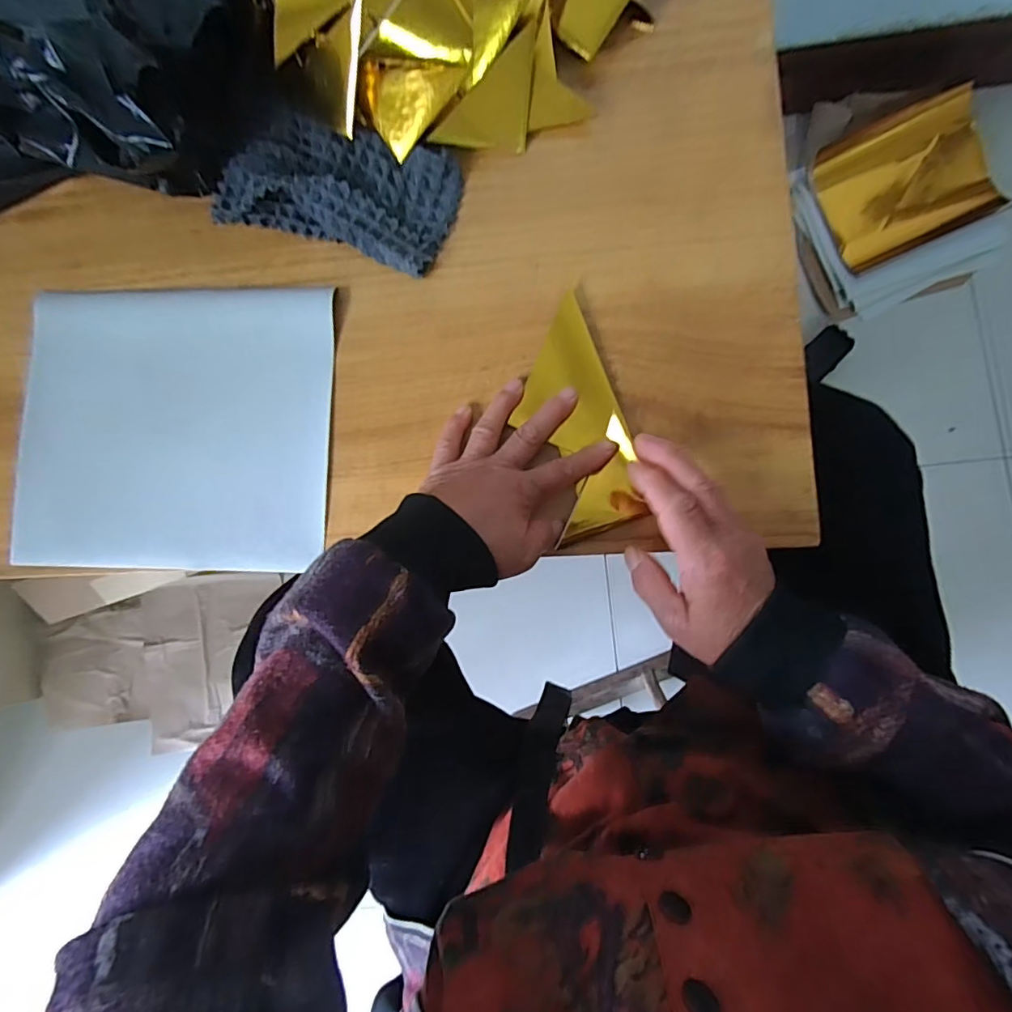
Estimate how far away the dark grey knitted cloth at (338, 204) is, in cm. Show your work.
Edges: (228, 160), (455, 222)
Real size ≈ 17.6 cm
Size in pixels = √((455 − 228)² + (222 − 160)²) = 235 px
Focal length ≈ 520 px
Distance = focal length × real size / size in pixels = 520 × 17.6 / 235 = 38.9 cm
